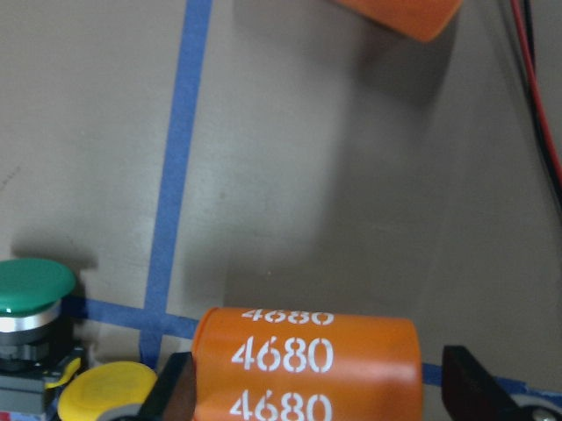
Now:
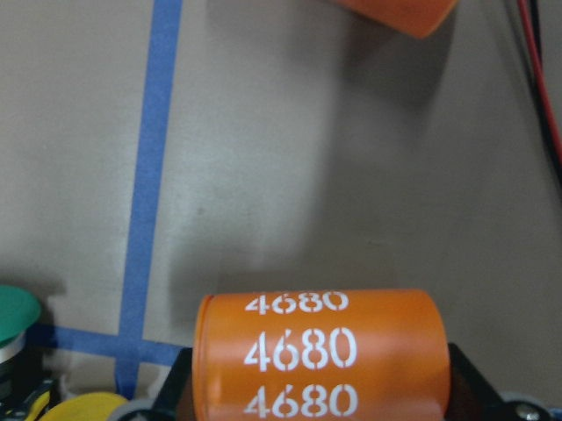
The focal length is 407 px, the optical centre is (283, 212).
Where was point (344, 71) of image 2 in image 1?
[356, 71]
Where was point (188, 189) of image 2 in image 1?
[211, 174]
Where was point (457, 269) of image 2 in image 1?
[455, 255]
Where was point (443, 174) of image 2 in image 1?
[443, 166]
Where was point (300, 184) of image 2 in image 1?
[314, 173]
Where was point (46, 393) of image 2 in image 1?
[78, 359]
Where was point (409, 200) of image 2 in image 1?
[412, 190]
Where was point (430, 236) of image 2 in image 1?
[431, 223]
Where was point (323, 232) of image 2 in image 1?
[333, 218]
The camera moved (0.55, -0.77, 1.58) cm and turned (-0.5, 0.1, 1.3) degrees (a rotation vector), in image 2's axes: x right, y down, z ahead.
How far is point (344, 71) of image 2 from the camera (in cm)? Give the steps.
Match in image 1: (356, 71)
Lens distortion: small
Corrected for the turn = (356, 71) rotated by (0.5, -0.1, -1.3) degrees = (352, 65)
Parallax in x = 352 - 344 = 8 px, too small to triangulate
Estimated depth: about 15.2 cm
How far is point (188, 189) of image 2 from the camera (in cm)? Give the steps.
Match in image 1: (211, 174)
Lens distortion: small
Corrected for the turn = (211, 174) rotated by (0.5, -0.1, -1.3) degrees = (209, 172)
Parallax in x = 209 - 188 = 21 px
Pixels from centre = 209 - 283 = -74 px
Depth = (focal length * move right - pixels from centre * move ahead) / parallax = (407 * 0.55 - (-74) * 1.58) / 21 = (223.85 - (-116.92)) / 21 = 340.77 / 21 = 16.2 cm
